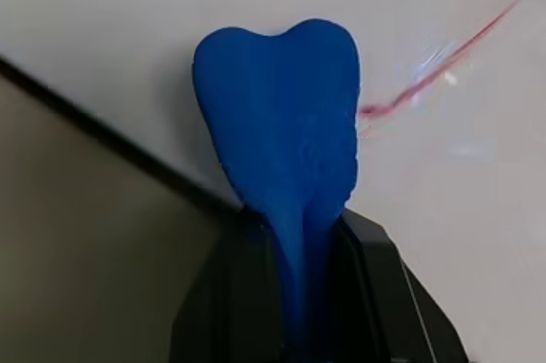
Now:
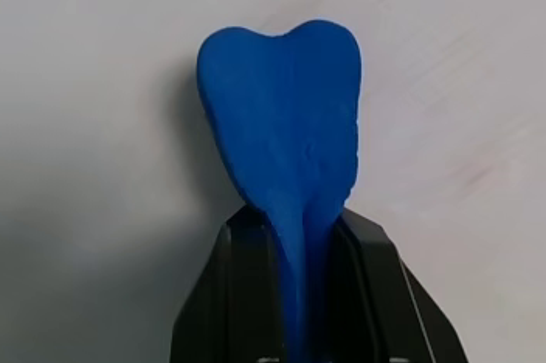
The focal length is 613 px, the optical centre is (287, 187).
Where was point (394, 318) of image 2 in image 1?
on the gripper
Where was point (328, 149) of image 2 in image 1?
moved
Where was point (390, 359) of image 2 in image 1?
on the gripper
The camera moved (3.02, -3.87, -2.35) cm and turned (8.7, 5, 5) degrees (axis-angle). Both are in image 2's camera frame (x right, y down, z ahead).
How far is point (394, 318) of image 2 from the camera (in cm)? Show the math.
In image 1: it moves with the camera, so can't triangulate
Depth ≈ 9.1 cm
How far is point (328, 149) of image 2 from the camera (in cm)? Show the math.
In image 1: it moved, so can't triangulate
Depth ≈ 12.1 cm
